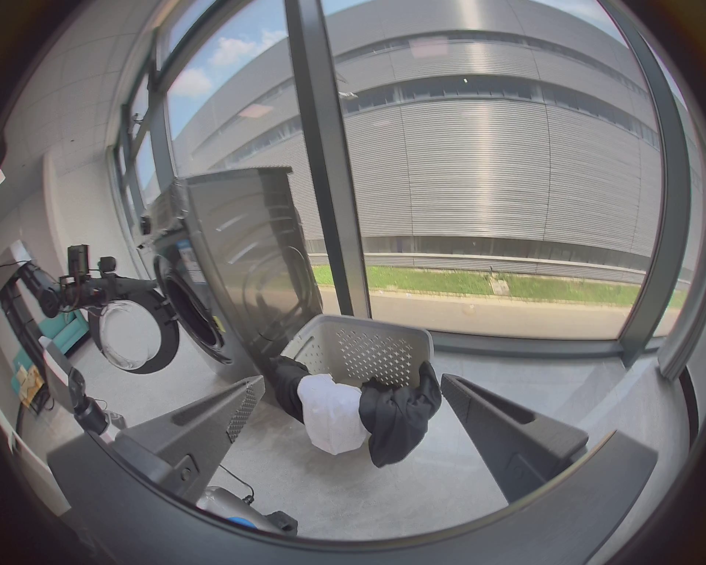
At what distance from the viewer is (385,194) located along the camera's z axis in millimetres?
651

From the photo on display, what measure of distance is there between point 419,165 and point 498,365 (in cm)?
88.9

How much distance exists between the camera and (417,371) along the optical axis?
56.3cm

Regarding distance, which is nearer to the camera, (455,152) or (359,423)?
(359,423)

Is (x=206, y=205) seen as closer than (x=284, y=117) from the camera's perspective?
Yes

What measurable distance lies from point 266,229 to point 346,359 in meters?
0.549

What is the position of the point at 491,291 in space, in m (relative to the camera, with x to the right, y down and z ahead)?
(0.564, 0.038, 0.674)

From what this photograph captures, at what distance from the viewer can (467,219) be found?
1.922 ft

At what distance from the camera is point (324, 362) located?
68.1cm

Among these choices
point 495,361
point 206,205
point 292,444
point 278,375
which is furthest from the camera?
point 495,361

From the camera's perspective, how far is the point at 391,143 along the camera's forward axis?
0.552m

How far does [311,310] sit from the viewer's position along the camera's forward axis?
0.787m

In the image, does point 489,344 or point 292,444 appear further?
point 489,344

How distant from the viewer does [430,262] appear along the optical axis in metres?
0.723

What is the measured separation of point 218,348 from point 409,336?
65.8 cm

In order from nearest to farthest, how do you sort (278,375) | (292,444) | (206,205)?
(206,205)
(278,375)
(292,444)

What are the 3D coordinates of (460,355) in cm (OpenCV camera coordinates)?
(51.1, 34.2, 80.0)

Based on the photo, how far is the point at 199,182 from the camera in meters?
0.328

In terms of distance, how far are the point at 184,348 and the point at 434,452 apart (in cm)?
169.3

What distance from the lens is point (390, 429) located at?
31.4 cm

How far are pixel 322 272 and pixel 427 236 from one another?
18.59 inches

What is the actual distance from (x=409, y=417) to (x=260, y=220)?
0.613m

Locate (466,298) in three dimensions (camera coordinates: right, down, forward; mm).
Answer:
(479, 69, 733)
